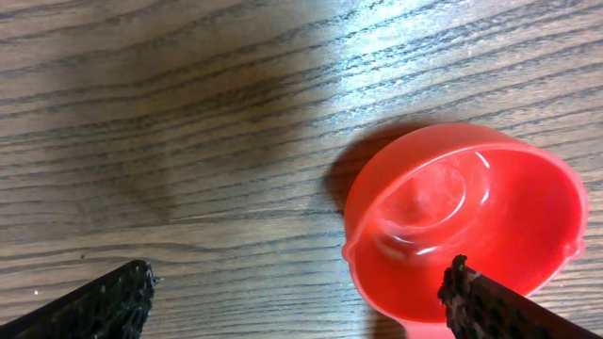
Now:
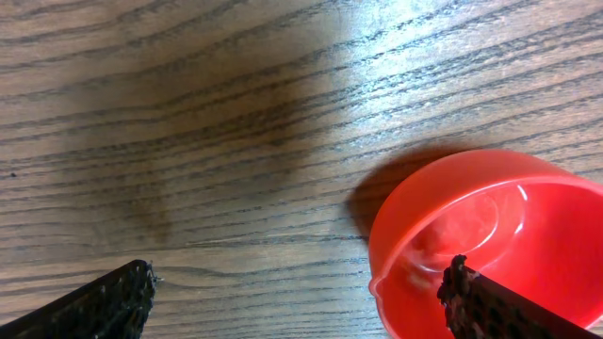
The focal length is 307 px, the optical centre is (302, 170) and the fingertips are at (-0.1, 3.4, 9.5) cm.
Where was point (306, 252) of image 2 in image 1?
[286, 226]
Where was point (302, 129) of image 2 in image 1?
[280, 106]
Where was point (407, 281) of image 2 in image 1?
[380, 249]
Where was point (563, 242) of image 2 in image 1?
[522, 211]
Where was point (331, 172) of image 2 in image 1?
[308, 148]
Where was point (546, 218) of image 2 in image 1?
[508, 188]
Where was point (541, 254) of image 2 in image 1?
[503, 224]
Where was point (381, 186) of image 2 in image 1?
[356, 162]
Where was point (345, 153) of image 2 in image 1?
[321, 129]
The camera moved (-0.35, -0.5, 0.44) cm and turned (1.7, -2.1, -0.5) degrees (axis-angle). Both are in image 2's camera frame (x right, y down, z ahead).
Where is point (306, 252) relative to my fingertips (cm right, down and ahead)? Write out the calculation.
Same point in image 1: (286, 226)
Lens distortion: small
With the camera's turn undone = (286, 226) rotated by (-1.7, 2.1, 0.5) degrees = (297, 235)
Disparity in y = 235 - 252 = -17 px
Pixels from centre = 235 - 170 = 65 px
Depth = (focal length · move down - pixels from centre · move ahead) / disparity = (307 · (-0.5) - 65 · 0.44) / (-17) = (-153.5 - 28.6) / (-17) = -182.1 / (-17) = 10.7 cm
Right of the camera = (x - centre x) · depth / focal length = (306 - 302) · 10.7 / 307 = 0.1 cm
Down from the camera = (y - centre y) · depth / focal length = (252 - 170) · 10.7 / 307 = 2.9 cm
From the fingertips = (right, down, depth) - fingertips = (0.1, 2.9, 10.7) - (-0.1, 3.4, 9.5) = (0.2, -0.5, 1.2) cm
Between the fingers? maybe
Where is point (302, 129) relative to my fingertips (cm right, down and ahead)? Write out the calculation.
Same point in image 1: (280, 106)
Lens distortion: small
With the camera's turn undone = (280, 106) rotated by (-1.7, 2.1, 0.5) degrees = (292, 115)
Disparity in y = 115 - 129 = -14 px
Pixels from centre = 115 - 170 = -55 px
Depth = (focal length · move down - pixels from centre · move ahead) / disparity = (307 · (-0.5) - (-55) · 0.44) / (-14) = (-153.5 - (-24.2)) / (-14) = -129.3 / (-14) = 9.2 cm
Right of the camera = (x - centre x) · depth / focal length = (302 - 302) · 9.2 / 307 = 0.0 cm
Down from the camera = (y - centre y) · depth / focal length = (129 - 170) · 9.2 / 307 = -1.2 cm
From the fingertips = (right, down, depth) - fingertips = (0.0, -1.2, 9.2) - (-0.1, 3.4, 9.5) = (0.1, -4.6, -0.3) cm
Between the fingers? no
